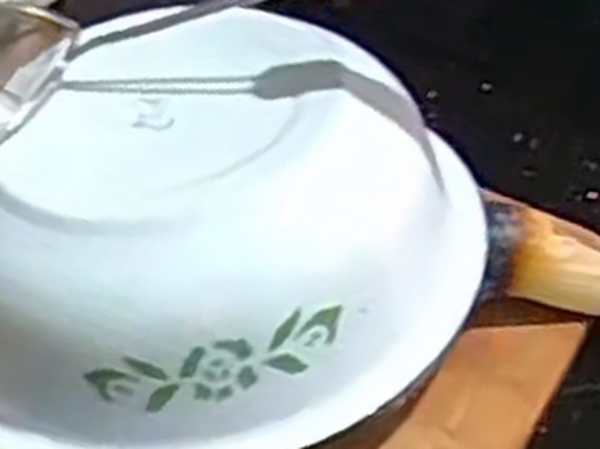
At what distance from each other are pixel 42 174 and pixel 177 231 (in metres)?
0.065

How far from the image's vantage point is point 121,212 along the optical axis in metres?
0.501

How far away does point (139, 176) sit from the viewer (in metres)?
0.522

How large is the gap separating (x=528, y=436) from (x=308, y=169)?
0.525 ft

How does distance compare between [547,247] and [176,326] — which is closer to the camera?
[176,326]

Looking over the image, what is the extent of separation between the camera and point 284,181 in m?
0.518

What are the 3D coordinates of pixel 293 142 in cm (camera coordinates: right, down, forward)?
(-0.3, -3.4, 52.8)

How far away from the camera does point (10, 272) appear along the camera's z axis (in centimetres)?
50.7

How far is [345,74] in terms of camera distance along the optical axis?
0.554m

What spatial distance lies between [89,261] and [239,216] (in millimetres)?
61

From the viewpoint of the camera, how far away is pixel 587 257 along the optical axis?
612mm

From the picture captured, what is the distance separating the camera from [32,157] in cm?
53.2

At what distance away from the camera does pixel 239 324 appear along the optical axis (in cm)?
49.4

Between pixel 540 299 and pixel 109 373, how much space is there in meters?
0.219

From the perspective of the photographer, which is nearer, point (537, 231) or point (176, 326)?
point (176, 326)

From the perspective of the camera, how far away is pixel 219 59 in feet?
1.896

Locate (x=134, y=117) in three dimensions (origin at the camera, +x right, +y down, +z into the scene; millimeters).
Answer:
(-72, -46, 557)

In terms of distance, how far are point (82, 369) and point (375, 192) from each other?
139mm

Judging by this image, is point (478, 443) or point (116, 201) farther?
point (478, 443)

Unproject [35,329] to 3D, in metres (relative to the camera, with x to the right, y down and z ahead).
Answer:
(-0.103, 0.041, 0.507)

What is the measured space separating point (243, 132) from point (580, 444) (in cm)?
25.9
